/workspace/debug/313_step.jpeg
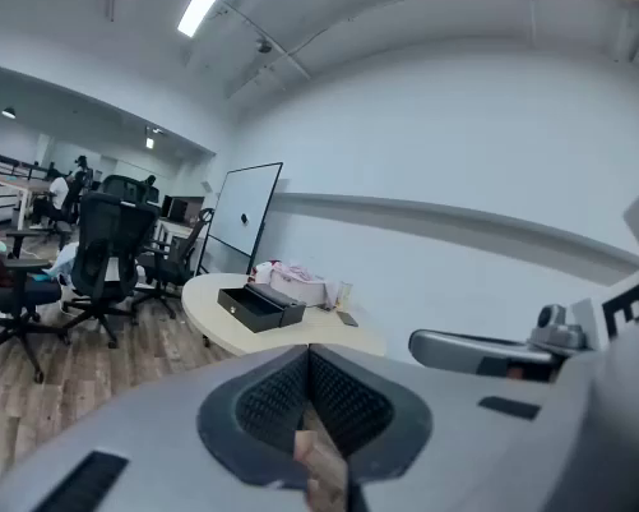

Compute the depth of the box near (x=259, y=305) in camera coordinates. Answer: approximately 72.9 cm
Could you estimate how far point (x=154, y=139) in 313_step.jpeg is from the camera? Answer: approximately 336.8 cm
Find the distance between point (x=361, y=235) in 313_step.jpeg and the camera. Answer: approximately 132.0 cm
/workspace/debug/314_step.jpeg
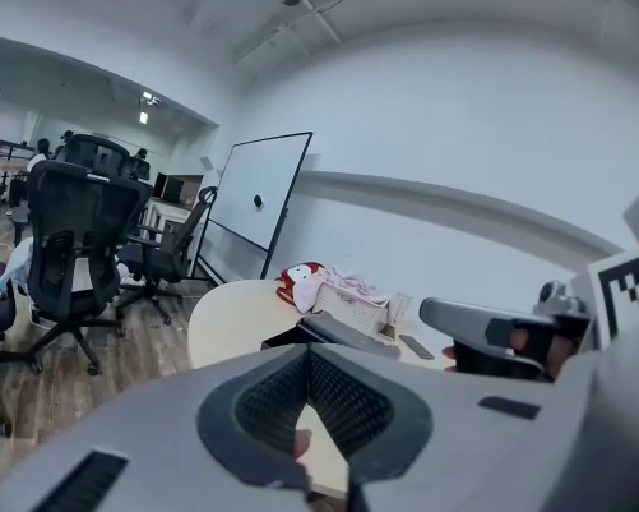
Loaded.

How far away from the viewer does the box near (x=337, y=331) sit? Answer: approximately 46.5 cm
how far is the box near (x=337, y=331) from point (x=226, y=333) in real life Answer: approximately 27.0 cm
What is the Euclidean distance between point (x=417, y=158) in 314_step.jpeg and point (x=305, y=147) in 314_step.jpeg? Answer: approximately 73.0 cm
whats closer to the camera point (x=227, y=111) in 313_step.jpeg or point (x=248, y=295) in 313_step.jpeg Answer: point (x=248, y=295) in 313_step.jpeg
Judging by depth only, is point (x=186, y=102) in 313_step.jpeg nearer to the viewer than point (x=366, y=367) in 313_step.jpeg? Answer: no
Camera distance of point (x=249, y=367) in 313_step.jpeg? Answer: approximately 8.0 cm
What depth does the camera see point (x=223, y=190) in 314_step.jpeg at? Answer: approximately 176.8 cm
